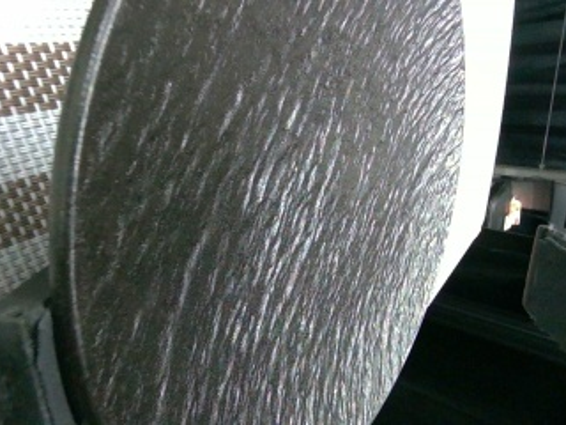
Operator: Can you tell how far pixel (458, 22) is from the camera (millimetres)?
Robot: 170 millimetres
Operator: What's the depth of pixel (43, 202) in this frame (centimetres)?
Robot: 7.6 centimetres
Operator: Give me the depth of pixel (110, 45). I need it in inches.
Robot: 2.2 inches
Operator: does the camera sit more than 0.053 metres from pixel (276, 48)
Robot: yep
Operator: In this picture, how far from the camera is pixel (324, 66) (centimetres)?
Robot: 11.9 centimetres
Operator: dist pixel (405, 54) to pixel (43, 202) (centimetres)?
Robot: 14.1 centimetres
